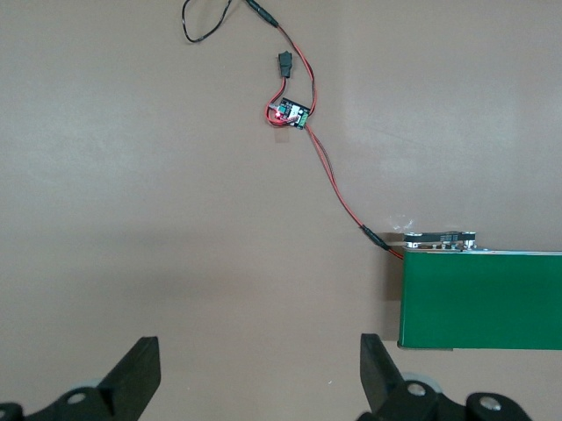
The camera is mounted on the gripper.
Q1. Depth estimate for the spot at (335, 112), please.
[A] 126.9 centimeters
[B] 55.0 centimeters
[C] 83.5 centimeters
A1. B

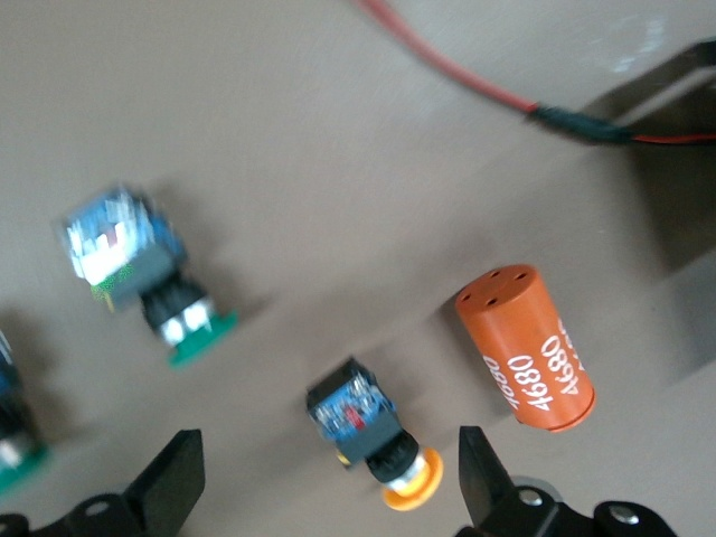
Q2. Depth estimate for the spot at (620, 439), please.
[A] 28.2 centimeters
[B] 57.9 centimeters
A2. A

